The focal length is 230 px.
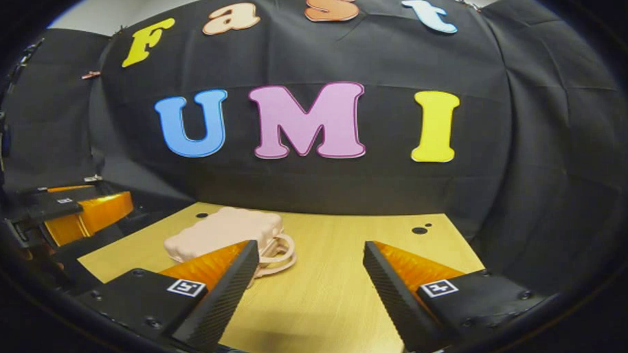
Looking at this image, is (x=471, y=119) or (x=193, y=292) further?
(x=471, y=119)

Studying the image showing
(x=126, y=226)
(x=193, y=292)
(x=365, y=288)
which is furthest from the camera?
(x=126, y=226)

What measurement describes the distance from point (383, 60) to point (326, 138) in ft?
1.13

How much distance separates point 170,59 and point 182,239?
731mm

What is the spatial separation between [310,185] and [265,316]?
1.688 ft

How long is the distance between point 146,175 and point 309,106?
774mm

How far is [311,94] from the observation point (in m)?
0.64

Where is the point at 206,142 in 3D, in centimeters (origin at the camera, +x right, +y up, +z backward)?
(-39.3, 13.7, -72.1)

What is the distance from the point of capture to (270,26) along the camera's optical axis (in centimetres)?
55.3

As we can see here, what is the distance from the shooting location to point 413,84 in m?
0.59

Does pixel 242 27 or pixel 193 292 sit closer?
pixel 193 292

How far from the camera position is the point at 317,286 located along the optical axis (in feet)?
1.49

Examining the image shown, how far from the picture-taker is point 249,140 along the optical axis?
0.72 m

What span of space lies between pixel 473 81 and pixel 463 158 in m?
0.33

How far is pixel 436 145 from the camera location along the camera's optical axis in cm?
65.2

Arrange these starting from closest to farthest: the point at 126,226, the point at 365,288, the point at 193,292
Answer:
the point at 193,292 → the point at 365,288 → the point at 126,226

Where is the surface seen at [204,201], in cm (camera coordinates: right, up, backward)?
(-48.7, -13.4, -88.4)

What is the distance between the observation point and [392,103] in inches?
24.40

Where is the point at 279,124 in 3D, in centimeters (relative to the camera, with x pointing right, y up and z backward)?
(-11.0, 19.0, -68.4)

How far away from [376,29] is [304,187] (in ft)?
2.19

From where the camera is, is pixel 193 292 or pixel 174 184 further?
pixel 174 184

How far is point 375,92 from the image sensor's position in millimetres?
613

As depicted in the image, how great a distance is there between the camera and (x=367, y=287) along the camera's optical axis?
435mm
